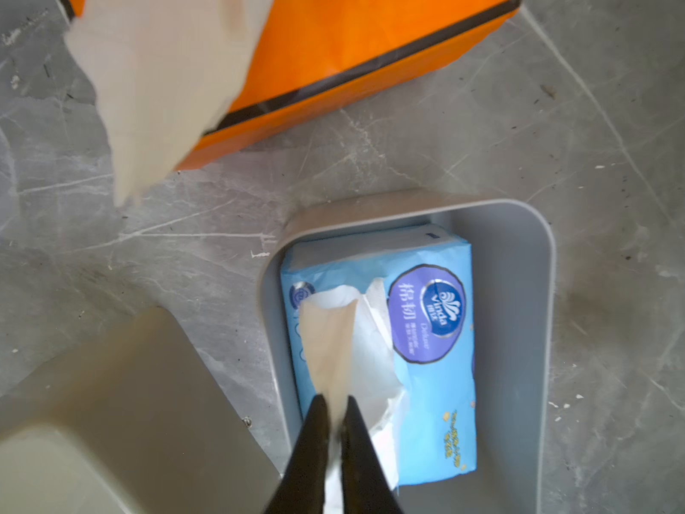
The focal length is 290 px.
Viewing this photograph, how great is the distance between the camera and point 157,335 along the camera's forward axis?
0.581 ft

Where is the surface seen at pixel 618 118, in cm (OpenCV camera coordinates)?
(18.4, -8.7, 19.8)

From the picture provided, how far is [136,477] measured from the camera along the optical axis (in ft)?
0.427

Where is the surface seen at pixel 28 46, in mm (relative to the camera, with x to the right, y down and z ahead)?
(-175, -110, 148)

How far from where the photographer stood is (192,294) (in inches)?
7.67

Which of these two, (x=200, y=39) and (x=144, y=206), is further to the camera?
(x=144, y=206)

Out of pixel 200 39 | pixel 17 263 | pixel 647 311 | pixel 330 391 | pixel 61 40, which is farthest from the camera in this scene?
pixel 647 311

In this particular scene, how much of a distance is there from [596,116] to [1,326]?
0.422 m

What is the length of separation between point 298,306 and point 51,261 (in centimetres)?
17.3

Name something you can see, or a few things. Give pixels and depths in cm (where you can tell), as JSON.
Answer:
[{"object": "white sheet", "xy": [330, 347]}, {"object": "orange tissue carton", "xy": [339, 58], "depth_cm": 9.8}]

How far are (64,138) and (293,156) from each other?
136mm

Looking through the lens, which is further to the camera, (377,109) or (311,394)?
(377,109)

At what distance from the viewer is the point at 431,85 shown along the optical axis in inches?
7.03

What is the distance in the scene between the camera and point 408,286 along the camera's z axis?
0.142 meters

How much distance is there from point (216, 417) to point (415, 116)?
233 millimetres

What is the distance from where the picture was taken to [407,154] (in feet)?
0.616

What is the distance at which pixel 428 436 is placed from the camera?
15.9 cm

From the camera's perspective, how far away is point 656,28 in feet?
0.610
